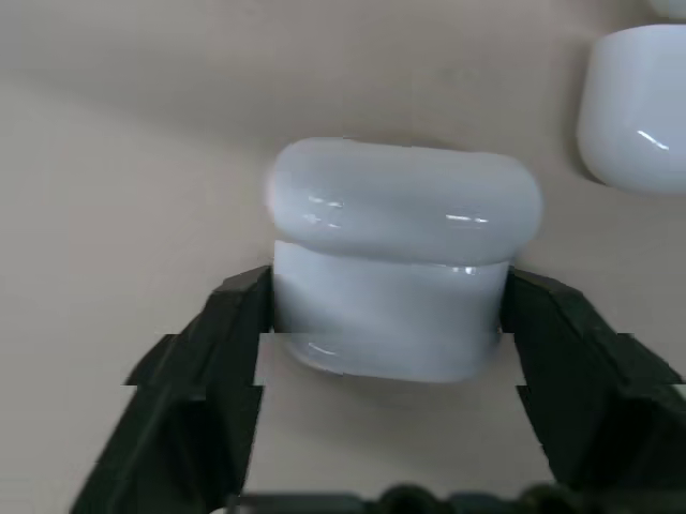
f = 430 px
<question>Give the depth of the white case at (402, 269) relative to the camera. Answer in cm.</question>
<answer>8 cm</answer>
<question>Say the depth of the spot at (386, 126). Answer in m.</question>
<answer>0.10 m</answer>
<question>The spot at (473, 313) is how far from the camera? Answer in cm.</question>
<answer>9 cm</answer>
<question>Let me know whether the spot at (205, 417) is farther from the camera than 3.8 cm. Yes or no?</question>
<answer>yes</answer>
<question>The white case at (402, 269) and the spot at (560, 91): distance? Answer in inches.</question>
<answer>2 in</answer>
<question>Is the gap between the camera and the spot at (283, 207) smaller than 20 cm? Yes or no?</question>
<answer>yes</answer>
